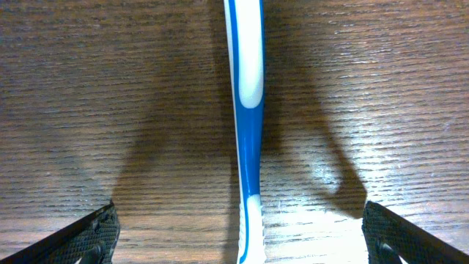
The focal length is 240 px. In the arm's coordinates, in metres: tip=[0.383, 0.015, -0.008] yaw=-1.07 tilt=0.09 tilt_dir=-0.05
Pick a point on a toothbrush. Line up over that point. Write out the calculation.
Toothbrush: pixel (243, 10)
Where the gripper would land: (231, 212)
Offset right in the image: about 0.004 m
Offset up in the image: about 0.073 m
Image right, in the arm's axes = (cos(yaw), sin(yaw)) = (cos(-1.07), sin(-1.07)) = (0.480, -0.877)
Image up, in the arm's axes = (-sin(yaw), cos(yaw)) = (0.877, 0.480)
Move = offset right * image right + offset up * image up = 0.004 * (0.480, -0.877) + 0.073 * (0.877, 0.480) = (0.066, 0.032) m
Goal = tip + move = (0.383, 0.015) + (0.066, 0.032) = (0.449, 0.047) m
Distance to move = sqrt(0.066^2 + 0.032^2) = 0.073 m
Lined up before moving (within 0.02 m)? 0.073 >= 0.02, so no
